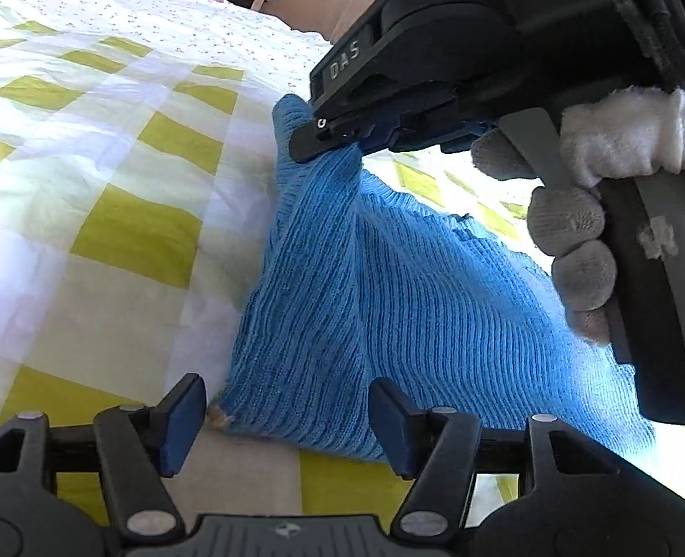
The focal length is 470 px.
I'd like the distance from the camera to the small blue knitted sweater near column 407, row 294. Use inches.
9.3 in
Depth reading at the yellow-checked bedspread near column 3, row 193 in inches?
6.7 in
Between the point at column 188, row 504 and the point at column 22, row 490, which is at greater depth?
the point at column 188, row 504
